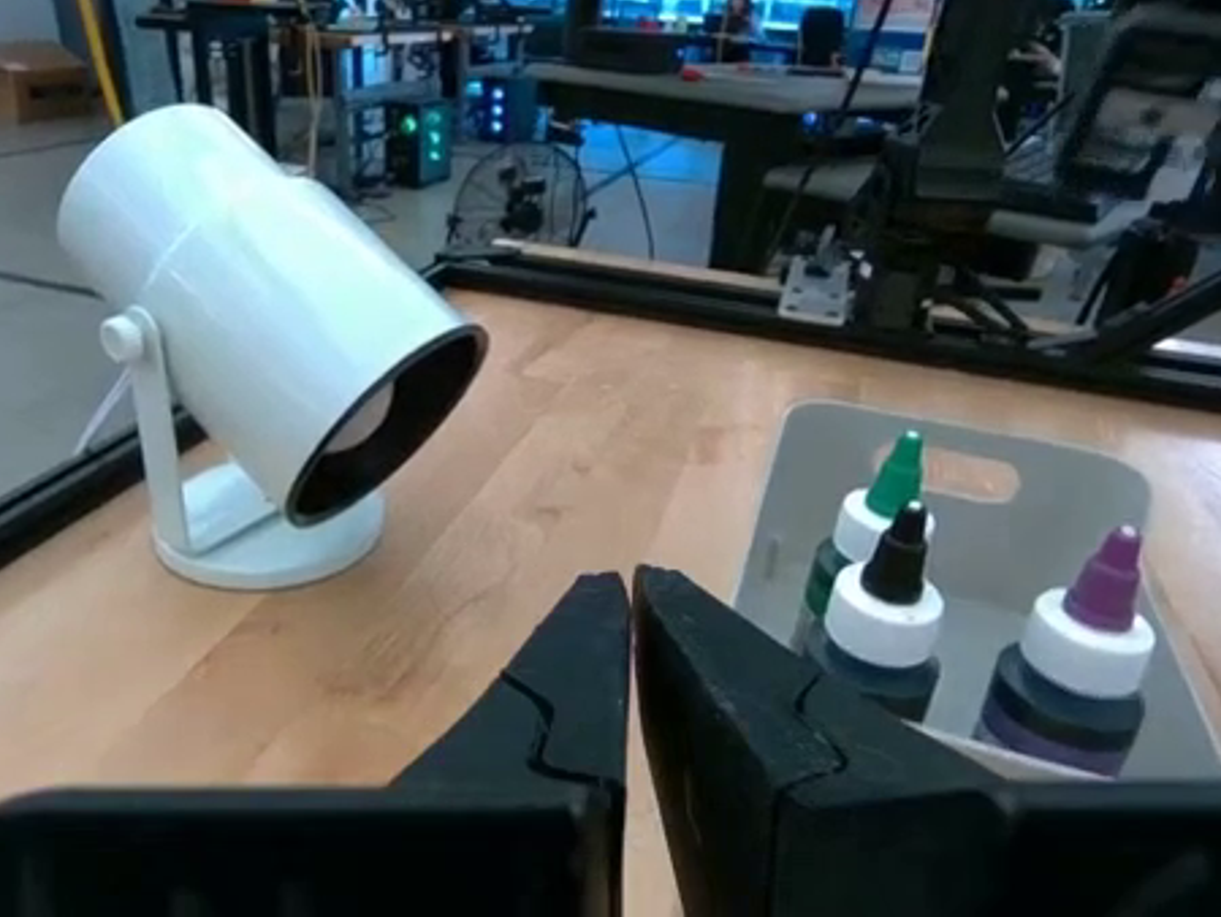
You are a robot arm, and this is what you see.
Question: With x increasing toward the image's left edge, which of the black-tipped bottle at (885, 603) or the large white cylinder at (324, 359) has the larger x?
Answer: the large white cylinder

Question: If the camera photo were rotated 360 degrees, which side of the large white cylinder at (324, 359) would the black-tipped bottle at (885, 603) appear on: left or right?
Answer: right

